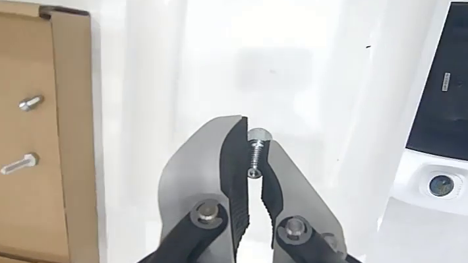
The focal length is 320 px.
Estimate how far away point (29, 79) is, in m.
0.312
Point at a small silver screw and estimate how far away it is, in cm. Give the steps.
Position in the image: (258, 136)
Endpoints: (258, 178), (259, 128)
Span in the image = √((259 − 258)² + (178 − 128)²) = 50 px
True span ≈ 2.1 cm
Distance = focal length × true span ÷ span in the image = 320 × 2.1 ÷ 50 = 13.4 cm
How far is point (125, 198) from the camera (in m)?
0.347
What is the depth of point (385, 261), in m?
1.100
